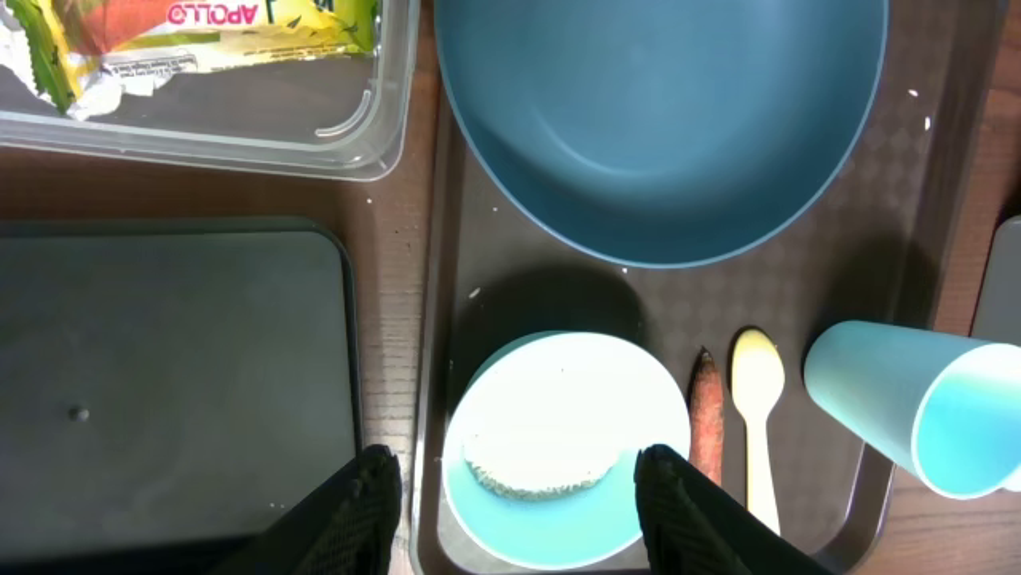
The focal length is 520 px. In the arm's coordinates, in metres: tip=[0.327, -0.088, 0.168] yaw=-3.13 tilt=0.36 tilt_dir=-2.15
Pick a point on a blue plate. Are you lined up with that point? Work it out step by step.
Blue plate: at (661, 117)
Going straight down, the gripper lands at: (442, 300)
Error right in the image ≈ 0.113 m
Error up in the image ≈ 0.094 m
Image right, in the arm's axes = (cos(yaw), sin(yaw)) = (cos(-3.13), sin(-3.13)) = (-1.000, -0.012)
Image up, in the arm's axes = (-sin(yaw), cos(yaw)) = (0.012, -1.000)
Move = error right · image right + error up · image up = 0.113 · (-1.000, -0.012) + 0.094 · (0.012, -1.000) = (-0.112, -0.095) m
New position = tip + move = (0.327, -0.088) + (-0.112, -0.095) = (0.215, -0.183) m
Length of the move = √((-0.112)² + (-0.095)²) = 0.147 m
Lined up (within 0.02 m)? 0.147 ≥ 0.02, so no
